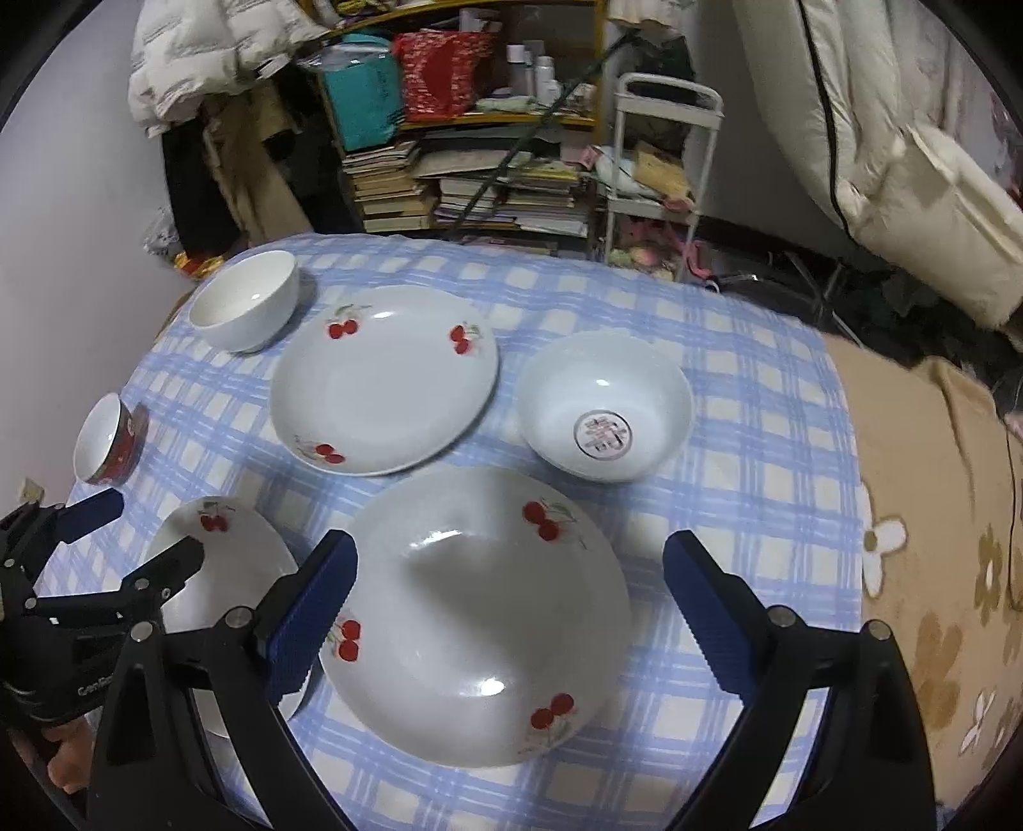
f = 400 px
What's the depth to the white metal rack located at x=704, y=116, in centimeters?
47.6cm.

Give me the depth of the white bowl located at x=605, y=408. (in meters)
0.287m.

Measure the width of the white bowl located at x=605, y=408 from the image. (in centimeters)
11.6cm.

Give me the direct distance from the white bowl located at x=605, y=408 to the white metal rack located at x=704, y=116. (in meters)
0.631m.

